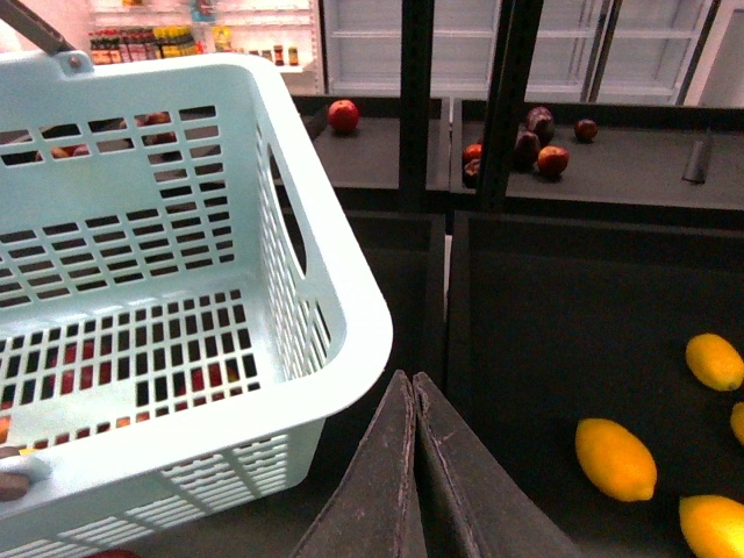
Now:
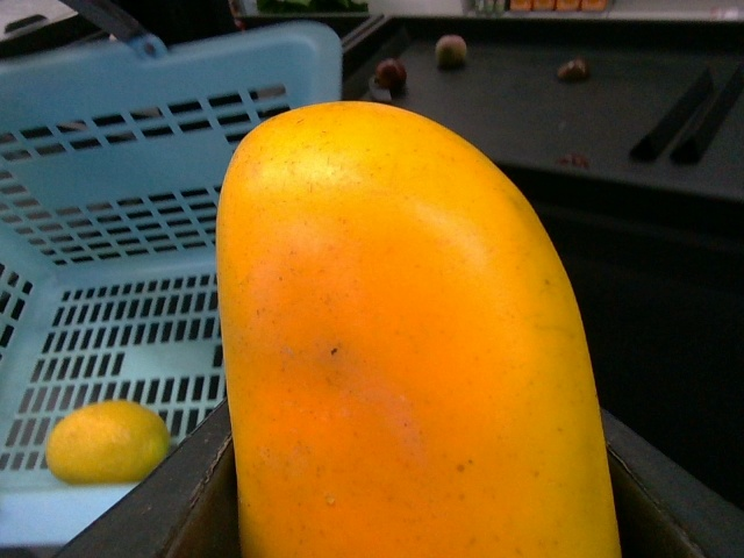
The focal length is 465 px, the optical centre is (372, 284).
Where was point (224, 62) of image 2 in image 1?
[155, 81]
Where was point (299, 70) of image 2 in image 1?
[229, 91]
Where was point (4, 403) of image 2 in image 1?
out of view
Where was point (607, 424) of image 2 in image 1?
on the gripper
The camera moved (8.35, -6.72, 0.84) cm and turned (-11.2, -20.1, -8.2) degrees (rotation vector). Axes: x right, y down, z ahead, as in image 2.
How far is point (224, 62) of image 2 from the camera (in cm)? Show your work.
Same point in image 1: (155, 81)
Lens distortion: small
Corrected for the turn = (155, 81) rotated by (11.2, 20.1, 8.2) degrees = (356, -34)
Shift in x = 356 - 224 = 132 px
Pixels from centre = 356 - 372 = -16 px
Depth = (focal length * move right - pixels from centre * move ahead) / shift = (465 * 8.35 - (-16) * 0.84) / 132 = (3882.75 - (-13.44)) / 132 = 3896.19 / 132 = 29.5 cm
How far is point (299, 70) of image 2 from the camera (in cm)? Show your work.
Same point in image 1: (229, 91)
Lens distortion: small
Corrected for the turn = (229, 91) rotated by (11.2, 20.1, 8.2) degrees = (428, -26)
Shift in x = 428 - 299 = 129 px
Pixels from centre = 428 - 372 = 56 px
Depth = (focal length * move right - pixels from centre * move ahead) / shift = (465 * 8.35 - 56 * 0.84) / 129 = (3882.75 - 47.04) / 129 = 3835.71 / 129 = 29.7 cm
